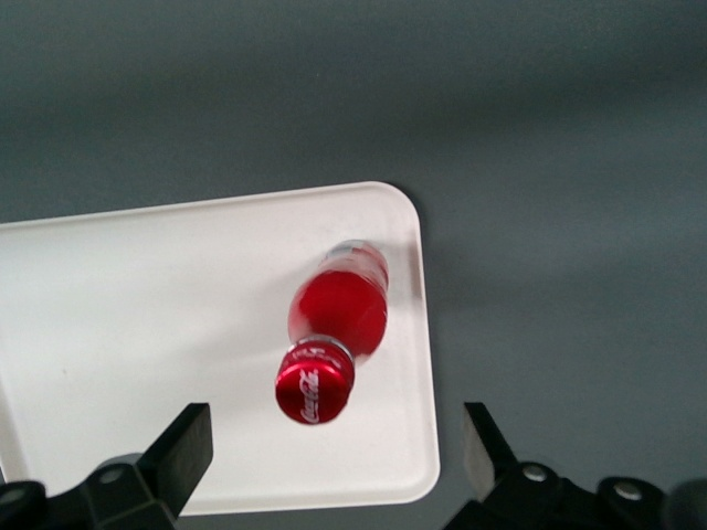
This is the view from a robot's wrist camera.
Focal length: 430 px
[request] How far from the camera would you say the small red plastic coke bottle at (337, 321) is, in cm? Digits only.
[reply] 18.4
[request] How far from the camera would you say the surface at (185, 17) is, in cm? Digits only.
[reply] 29.1
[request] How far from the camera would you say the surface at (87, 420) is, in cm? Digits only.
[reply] 35.5
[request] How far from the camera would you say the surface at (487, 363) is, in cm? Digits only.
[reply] 33.4
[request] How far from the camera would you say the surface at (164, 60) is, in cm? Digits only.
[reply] 29.7
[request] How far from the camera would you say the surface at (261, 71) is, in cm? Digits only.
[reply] 29.7
